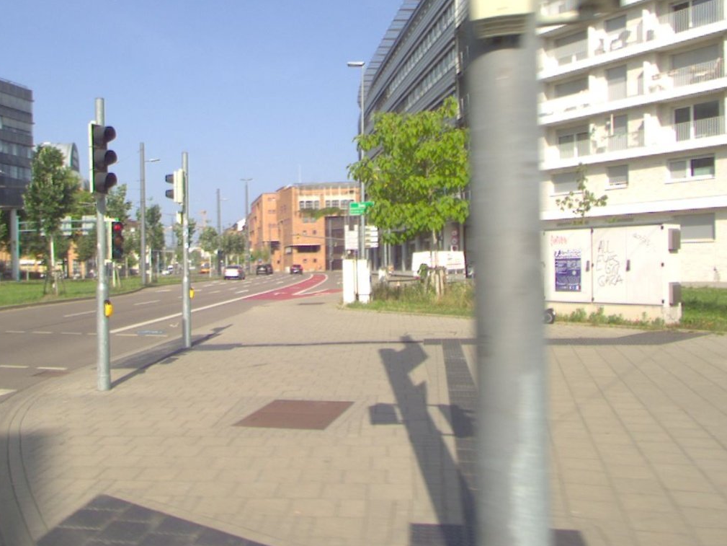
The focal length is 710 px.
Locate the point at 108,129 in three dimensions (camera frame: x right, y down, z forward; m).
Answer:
(-3.07, -1.66, 8.16)

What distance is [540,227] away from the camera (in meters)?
2.69

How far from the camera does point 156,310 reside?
22289mm

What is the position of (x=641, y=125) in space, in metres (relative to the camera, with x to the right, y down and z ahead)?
(15.32, -7.94, 42.41)

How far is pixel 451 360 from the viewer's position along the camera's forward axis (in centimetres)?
1020

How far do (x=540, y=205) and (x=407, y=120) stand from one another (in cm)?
1816

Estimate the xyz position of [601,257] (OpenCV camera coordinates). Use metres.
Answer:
(4.58, -0.28, 14.72)

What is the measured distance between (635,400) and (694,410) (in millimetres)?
584

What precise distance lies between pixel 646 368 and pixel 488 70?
7.67 m

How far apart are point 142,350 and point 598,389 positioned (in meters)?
7.82

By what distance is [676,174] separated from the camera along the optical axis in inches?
1623

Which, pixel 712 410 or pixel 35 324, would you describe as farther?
pixel 35 324

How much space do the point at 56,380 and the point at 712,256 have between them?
125ft

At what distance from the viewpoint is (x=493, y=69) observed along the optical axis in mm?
2687

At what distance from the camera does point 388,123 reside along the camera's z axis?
2043cm

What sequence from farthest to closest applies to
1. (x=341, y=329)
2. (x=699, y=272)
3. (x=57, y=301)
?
(x=699, y=272)
(x=57, y=301)
(x=341, y=329)

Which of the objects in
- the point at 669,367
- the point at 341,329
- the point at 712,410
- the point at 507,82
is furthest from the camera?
the point at 341,329

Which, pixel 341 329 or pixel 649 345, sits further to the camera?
pixel 341 329

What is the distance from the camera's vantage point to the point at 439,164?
21.5 m

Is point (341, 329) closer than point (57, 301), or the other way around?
point (341, 329)

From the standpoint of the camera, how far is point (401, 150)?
763 inches

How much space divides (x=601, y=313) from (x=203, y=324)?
9.37m

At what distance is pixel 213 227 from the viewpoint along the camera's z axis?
7400 centimetres
